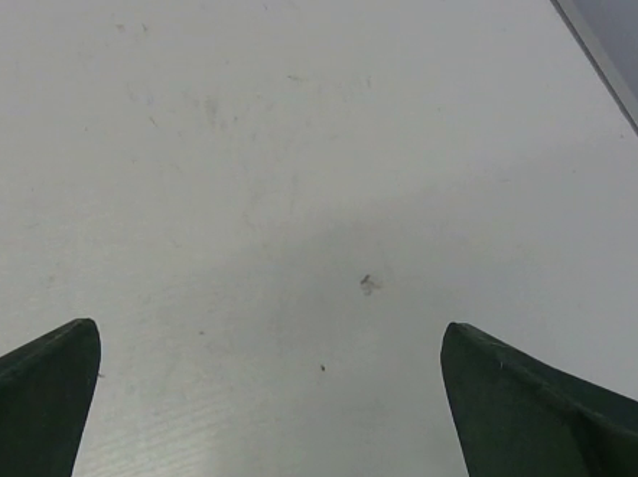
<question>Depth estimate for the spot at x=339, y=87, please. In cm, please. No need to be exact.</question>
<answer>Around 35 cm.</answer>
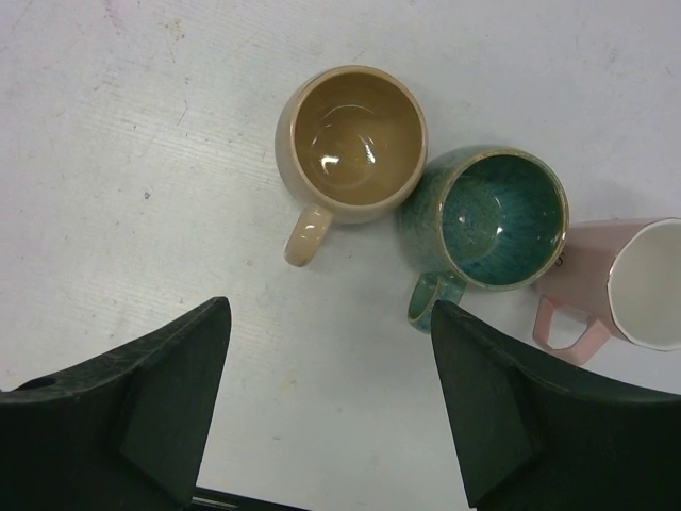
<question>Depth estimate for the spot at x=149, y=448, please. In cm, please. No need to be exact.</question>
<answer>Around 8 cm.</answer>
